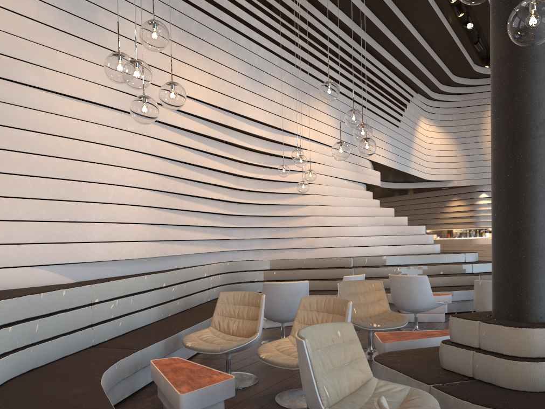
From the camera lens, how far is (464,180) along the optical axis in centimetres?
1447

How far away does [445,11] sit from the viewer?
416 inches

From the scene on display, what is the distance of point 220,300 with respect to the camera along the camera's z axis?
14.5 feet

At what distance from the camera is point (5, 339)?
2.93 m

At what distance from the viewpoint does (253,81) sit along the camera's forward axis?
6.66 meters

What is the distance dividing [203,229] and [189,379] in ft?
11.6

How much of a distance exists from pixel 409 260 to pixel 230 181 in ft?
12.0

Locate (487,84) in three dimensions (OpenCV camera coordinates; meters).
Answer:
(6.26, -3.45, 14.40)

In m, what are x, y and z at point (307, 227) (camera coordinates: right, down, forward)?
(0.59, 0.39, 7.98)

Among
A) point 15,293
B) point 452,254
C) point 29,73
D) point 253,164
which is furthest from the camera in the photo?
point 452,254

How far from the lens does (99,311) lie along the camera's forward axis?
13.2ft

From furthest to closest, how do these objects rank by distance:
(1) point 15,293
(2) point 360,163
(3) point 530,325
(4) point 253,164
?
(2) point 360,163
(4) point 253,164
(1) point 15,293
(3) point 530,325

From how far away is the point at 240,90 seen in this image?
21.0 feet

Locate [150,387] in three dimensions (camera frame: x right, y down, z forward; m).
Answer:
(-1.06, 1.57, 3.95)

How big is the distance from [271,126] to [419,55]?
258 inches

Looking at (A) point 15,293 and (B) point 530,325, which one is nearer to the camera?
(B) point 530,325

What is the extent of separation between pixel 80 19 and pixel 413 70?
9829mm

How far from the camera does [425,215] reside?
54.4 ft

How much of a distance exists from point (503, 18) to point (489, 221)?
13114 millimetres

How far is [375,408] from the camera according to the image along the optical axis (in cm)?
135

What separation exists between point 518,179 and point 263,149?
447 cm

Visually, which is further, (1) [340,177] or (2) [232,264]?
(1) [340,177]

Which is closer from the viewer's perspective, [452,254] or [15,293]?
[15,293]
